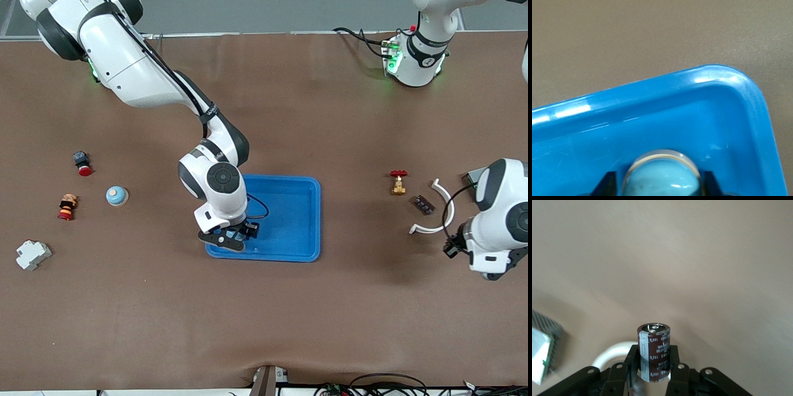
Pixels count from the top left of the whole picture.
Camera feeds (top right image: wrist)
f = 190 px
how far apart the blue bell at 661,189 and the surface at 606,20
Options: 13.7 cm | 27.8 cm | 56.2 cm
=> 13.7 cm
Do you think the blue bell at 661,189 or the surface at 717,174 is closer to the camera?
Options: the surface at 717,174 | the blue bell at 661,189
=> the blue bell at 661,189
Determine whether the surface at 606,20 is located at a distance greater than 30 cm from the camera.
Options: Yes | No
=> No
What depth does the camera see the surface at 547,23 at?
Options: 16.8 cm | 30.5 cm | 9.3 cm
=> 16.8 cm
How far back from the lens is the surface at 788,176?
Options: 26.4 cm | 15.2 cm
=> 15.2 cm
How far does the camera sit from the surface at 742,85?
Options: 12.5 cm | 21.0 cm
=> 12.5 cm
